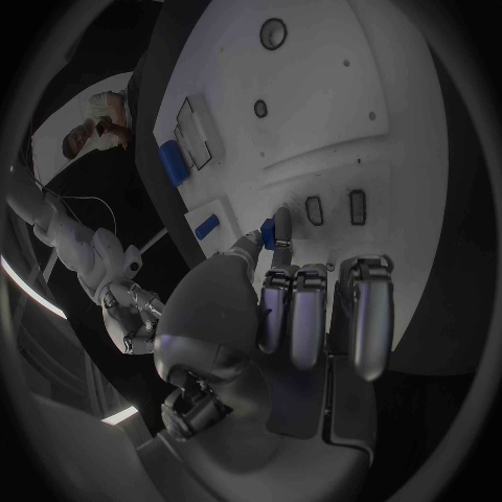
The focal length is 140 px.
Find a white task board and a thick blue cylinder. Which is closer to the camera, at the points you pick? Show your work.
White task board: pixel (220, 240), depth ≈ 24.1 cm
Thick blue cylinder: pixel (169, 154), depth ≈ 18.0 cm
Comparison: 18.0 < 24.1
Closer to the camera: thick blue cylinder
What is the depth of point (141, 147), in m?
0.308
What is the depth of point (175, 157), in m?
0.186
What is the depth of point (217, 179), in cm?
18.4
